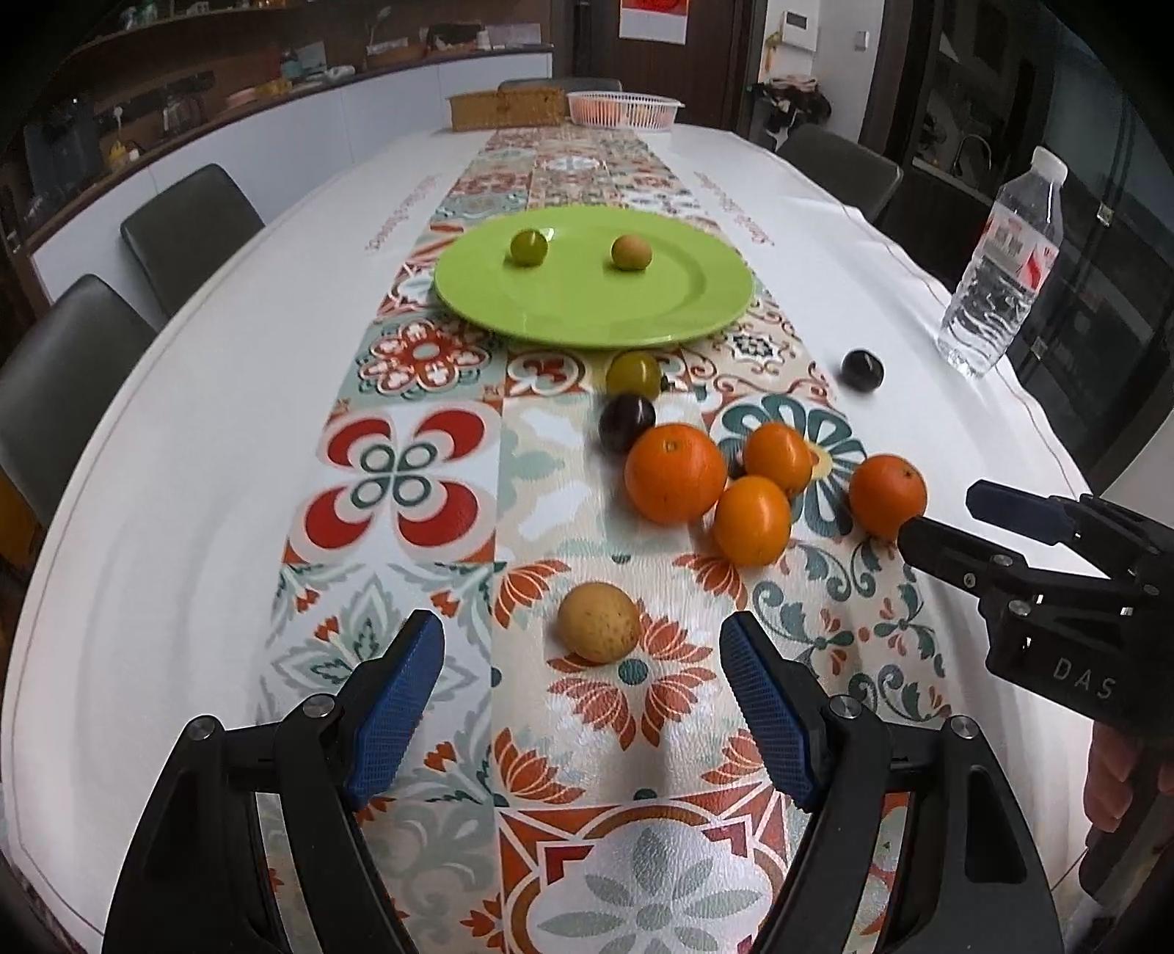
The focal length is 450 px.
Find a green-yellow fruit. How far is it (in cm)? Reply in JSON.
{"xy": [633, 375], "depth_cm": 20.4}
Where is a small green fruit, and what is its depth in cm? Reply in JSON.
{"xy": [529, 246], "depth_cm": 28.4}
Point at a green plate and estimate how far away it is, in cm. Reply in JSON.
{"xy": [588, 309], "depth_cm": 26.1}
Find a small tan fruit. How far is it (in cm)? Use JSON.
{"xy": [632, 252], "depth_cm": 27.7}
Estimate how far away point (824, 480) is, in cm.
19.8
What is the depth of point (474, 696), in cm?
14.2
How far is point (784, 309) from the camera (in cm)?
28.8
